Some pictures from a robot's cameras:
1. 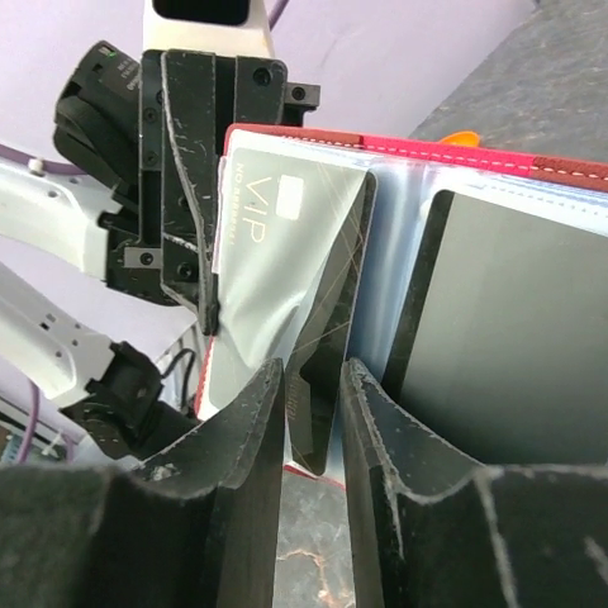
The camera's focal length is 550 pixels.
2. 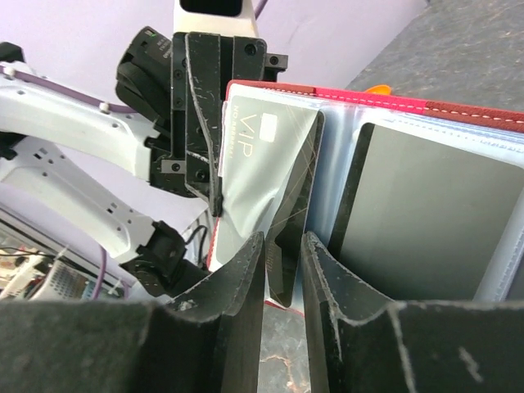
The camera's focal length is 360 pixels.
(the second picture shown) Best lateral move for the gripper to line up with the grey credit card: right.
